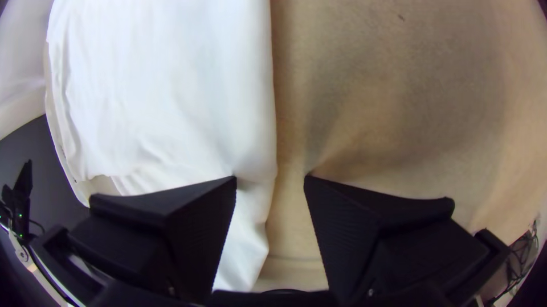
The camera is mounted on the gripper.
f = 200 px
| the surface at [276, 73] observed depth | 9.5 centimetres |
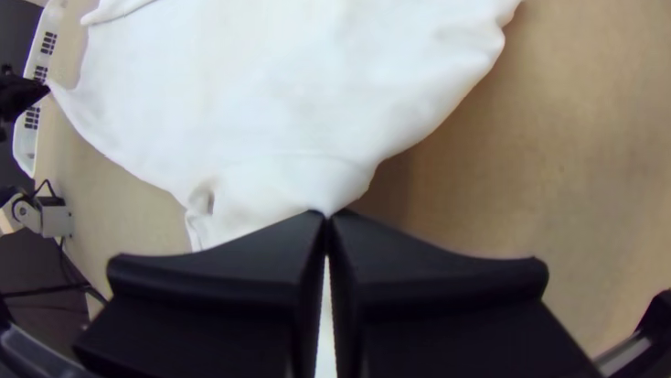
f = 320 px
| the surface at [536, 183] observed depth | 17.3 centimetres |
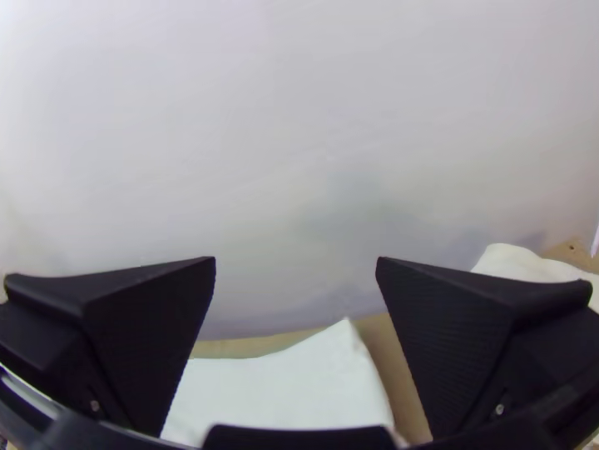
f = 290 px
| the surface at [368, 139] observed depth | 34.7 centimetres |
